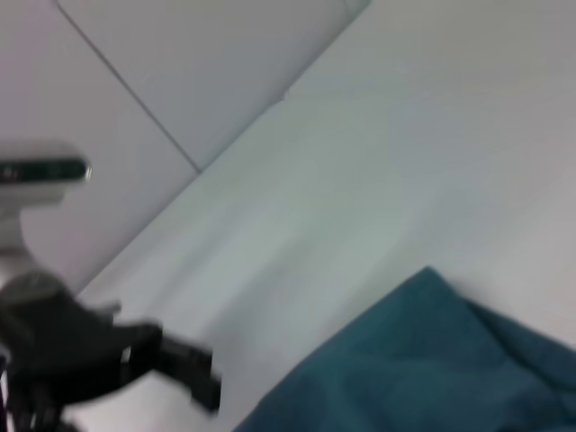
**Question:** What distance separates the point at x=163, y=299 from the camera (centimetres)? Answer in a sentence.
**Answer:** From the viewpoint of this photo, the point at x=163, y=299 is 63.2 cm away.

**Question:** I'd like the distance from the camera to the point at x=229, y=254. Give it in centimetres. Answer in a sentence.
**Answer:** The z-distance from the camera to the point at x=229, y=254 is 61.1 cm.

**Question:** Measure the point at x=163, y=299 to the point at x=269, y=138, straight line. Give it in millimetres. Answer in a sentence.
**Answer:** The distance separating the point at x=163, y=299 and the point at x=269, y=138 is roughly 305 mm.

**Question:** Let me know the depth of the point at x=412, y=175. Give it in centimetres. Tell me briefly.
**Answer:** The depth of the point at x=412, y=175 is 49.7 cm.

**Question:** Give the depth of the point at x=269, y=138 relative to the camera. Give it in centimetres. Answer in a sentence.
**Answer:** From the viewpoint of this photo, the point at x=269, y=138 is 81.7 cm away.

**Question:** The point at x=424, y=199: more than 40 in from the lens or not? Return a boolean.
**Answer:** False

